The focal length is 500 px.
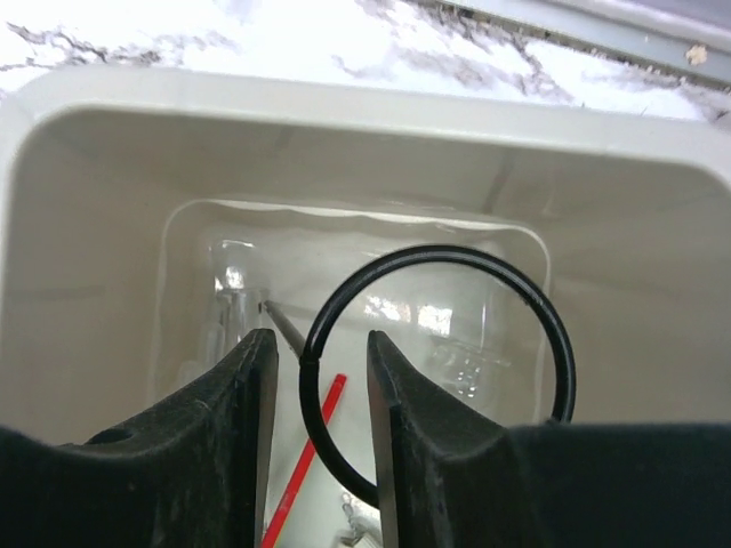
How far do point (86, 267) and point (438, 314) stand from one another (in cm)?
17.7

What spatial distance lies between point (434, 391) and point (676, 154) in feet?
0.311

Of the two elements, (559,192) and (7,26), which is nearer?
(559,192)

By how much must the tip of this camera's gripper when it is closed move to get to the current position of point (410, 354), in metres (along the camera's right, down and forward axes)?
(0.038, 0.024, 0.123)

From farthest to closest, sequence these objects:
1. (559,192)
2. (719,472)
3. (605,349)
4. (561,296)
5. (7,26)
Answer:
(7,26), (561,296), (605,349), (559,192), (719,472)

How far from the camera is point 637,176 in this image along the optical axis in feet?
0.470

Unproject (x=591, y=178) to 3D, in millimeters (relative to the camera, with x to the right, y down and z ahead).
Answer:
(67, -28, 151)

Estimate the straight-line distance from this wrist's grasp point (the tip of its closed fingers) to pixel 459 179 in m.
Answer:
0.070

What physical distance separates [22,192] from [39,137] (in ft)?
0.048

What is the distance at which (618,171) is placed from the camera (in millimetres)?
142

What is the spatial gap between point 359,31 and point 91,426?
0.235 meters

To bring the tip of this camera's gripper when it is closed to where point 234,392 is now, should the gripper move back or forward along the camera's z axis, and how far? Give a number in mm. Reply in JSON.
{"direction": "back", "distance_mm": 56}

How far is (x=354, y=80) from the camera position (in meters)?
0.273

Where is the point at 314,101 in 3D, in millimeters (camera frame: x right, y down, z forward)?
(-13, -44, 126)

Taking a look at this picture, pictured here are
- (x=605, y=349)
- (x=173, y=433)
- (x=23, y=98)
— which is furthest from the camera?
(x=605, y=349)

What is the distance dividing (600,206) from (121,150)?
0.156 metres

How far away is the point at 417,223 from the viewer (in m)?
0.236

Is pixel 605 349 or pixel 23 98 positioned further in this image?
pixel 605 349

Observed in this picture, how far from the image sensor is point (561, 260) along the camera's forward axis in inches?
8.89

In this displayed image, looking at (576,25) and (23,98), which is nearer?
(23,98)

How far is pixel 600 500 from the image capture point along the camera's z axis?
31 mm

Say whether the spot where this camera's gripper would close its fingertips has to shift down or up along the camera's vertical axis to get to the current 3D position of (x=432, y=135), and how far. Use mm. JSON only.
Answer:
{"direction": "up", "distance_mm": 55}

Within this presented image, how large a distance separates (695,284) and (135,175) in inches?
7.10

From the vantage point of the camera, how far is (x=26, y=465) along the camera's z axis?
35 mm

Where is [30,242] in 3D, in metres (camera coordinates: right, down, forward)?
(-0.090, -0.008, 0.127)

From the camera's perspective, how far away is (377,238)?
0.869 ft

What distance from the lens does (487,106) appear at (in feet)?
0.427
